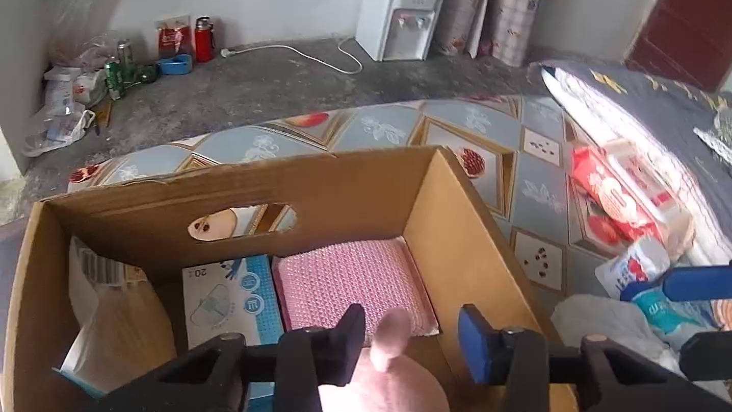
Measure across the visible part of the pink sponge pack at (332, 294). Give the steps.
Real span ≈ 11.0 cm
Edges: (280, 299), (424, 286)
Span in pixels = √((424 − 280)² + (299 − 286)²) = 145 px
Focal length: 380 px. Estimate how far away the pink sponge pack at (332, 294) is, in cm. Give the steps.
Depth = focal length × real span / span in pixels = 380 × 11.0 / 145 = 28.8 cm
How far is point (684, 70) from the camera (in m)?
2.222
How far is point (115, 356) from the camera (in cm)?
15.4
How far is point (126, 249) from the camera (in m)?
0.227
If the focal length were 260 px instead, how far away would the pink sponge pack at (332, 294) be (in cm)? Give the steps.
Depth = focal length × real span / span in pixels = 260 × 11.0 / 145 = 19.7 cm
